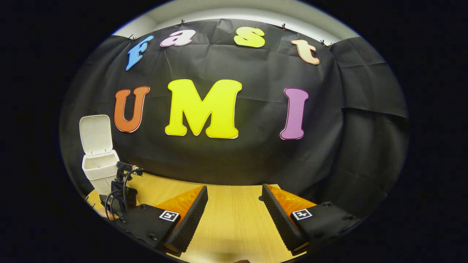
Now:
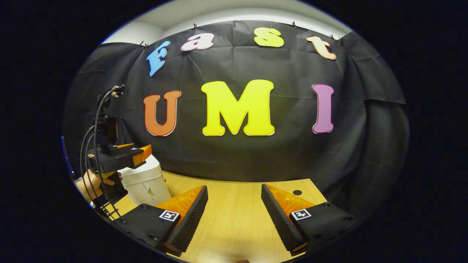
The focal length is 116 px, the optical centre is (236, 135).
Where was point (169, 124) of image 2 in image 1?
[135, 120]
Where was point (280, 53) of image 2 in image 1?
[257, 54]
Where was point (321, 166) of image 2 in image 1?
[289, 171]
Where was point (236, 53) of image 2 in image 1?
[211, 52]
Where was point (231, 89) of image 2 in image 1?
[197, 88]
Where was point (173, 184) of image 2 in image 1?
[138, 182]
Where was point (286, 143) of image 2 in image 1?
[250, 147]
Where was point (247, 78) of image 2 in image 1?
[216, 77]
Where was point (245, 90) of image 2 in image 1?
[211, 90]
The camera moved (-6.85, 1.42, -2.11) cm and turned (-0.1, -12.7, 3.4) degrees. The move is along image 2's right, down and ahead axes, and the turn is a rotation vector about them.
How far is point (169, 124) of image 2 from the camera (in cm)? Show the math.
In image 1: (135, 120)
Lens distortion: too large to triangulate
Depth ≈ 66.2 cm
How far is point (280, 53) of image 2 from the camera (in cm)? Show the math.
In image 1: (257, 54)
Lens distortion: too large to triangulate
Depth ≈ 53.5 cm
